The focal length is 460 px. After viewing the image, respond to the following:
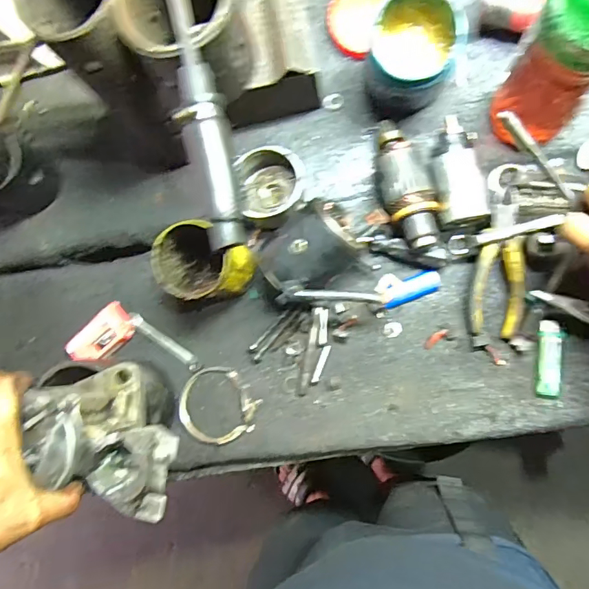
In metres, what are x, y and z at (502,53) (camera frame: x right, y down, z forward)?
(0.233, -0.268, 0.524)

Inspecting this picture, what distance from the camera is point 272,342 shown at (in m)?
0.54

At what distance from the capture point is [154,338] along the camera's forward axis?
0.55m

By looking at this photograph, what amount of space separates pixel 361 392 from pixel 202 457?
19.5 centimetres

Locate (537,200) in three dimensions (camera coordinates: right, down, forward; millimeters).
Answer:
(251, -97, 476)

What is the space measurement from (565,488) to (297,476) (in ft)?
2.12

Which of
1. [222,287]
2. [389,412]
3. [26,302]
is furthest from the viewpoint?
[26,302]

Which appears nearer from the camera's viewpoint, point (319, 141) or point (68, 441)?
point (68, 441)

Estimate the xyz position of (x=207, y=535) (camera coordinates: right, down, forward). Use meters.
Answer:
(-0.230, 0.642, 1.224)

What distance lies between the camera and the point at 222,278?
1.468 ft

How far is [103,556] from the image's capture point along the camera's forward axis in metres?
1.20

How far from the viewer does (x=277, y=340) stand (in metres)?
0.54

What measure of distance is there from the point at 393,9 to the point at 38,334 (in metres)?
0.54

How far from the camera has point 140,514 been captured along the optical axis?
1.166 ft

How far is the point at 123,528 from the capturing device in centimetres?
119.9

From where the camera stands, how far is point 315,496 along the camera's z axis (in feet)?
3.74

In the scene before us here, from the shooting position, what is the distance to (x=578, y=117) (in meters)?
0.50

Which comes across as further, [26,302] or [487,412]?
[26,302]

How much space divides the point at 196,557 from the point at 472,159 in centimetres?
120.7

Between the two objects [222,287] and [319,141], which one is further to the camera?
[319,141]

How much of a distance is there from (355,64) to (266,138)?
0.13 metres

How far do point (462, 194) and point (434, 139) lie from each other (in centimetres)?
8.8

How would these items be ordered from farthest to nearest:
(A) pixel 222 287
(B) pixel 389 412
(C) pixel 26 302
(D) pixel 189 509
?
(D) pixel 189 509, (C) pixel 26 302, (B) pixel 389 412, (A) pixel 222 287
